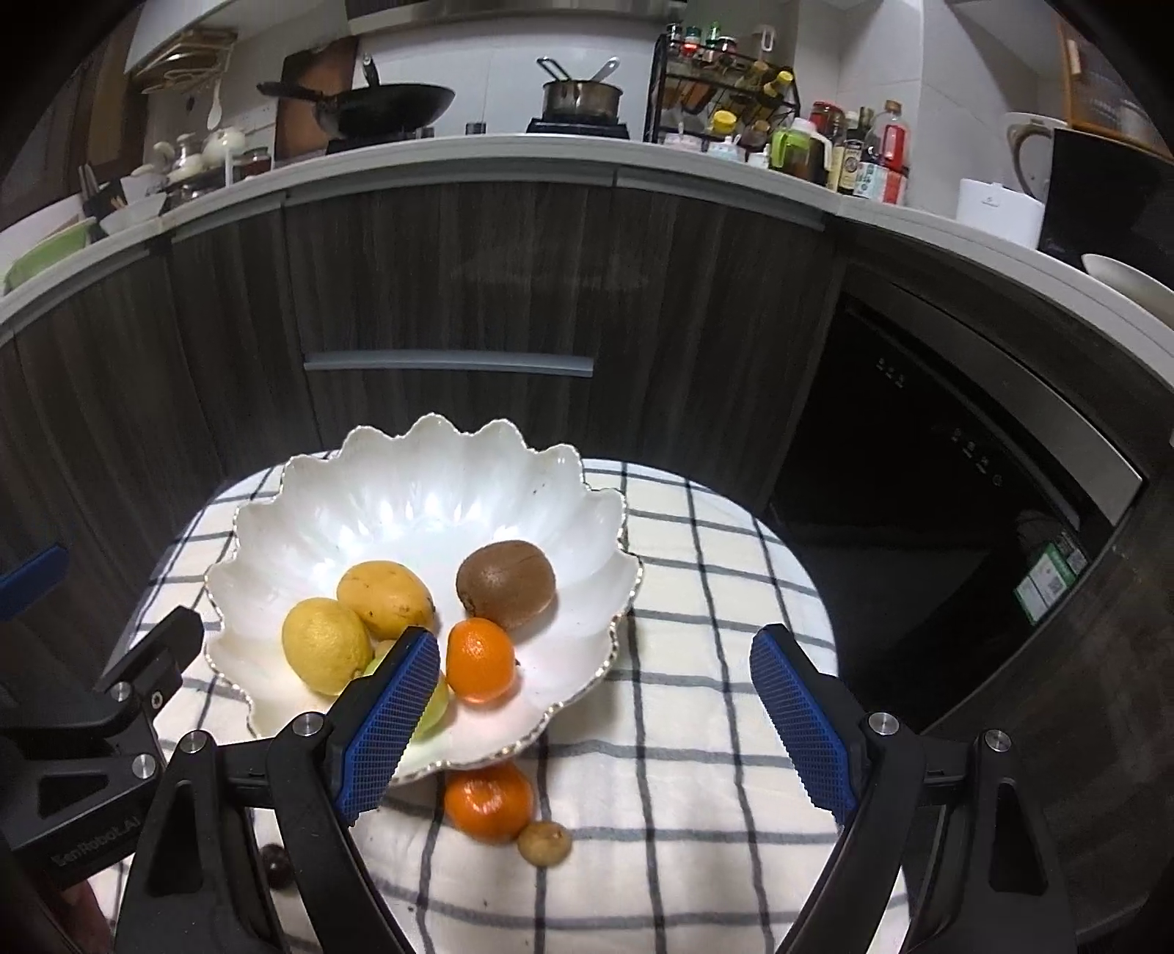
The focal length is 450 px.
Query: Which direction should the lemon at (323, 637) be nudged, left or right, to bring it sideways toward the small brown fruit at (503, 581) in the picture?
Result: Right
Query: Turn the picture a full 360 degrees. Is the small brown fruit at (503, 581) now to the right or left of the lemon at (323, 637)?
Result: Right
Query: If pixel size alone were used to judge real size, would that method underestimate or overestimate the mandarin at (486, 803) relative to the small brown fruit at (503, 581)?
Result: Overestimate
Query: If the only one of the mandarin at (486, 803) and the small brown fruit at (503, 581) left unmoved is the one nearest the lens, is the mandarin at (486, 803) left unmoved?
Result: Yes
